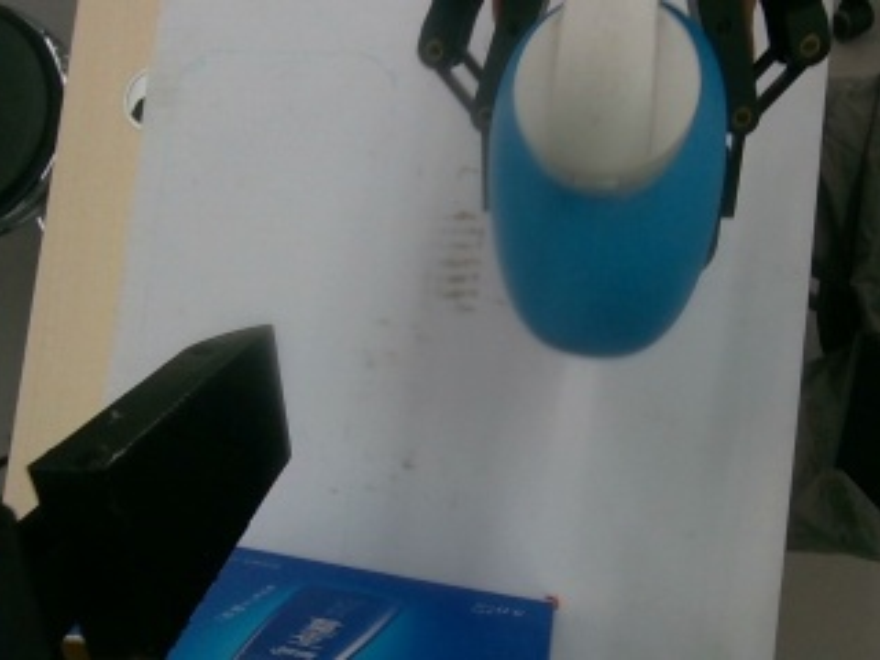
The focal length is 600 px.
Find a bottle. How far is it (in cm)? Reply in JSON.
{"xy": [609, 262], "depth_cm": 13.1}
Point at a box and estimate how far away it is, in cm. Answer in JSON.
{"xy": [369, 620], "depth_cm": 34.7}
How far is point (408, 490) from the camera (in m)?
0.422
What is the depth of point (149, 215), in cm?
46.0
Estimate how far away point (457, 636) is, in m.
0.341
